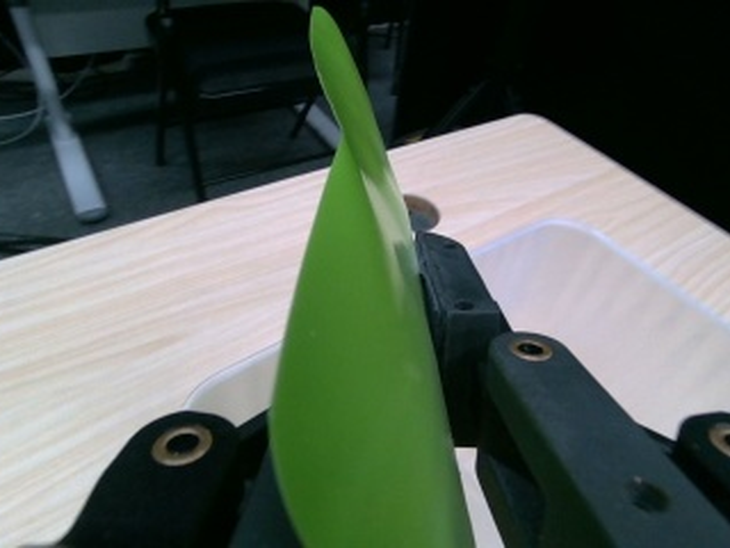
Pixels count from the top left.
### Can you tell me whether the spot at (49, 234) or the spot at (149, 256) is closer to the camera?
spot at (149, 256)

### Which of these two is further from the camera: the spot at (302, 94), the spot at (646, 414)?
spot at (302, 94)

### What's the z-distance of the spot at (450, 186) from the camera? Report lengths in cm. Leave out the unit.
45

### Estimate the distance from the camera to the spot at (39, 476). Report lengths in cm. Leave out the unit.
24

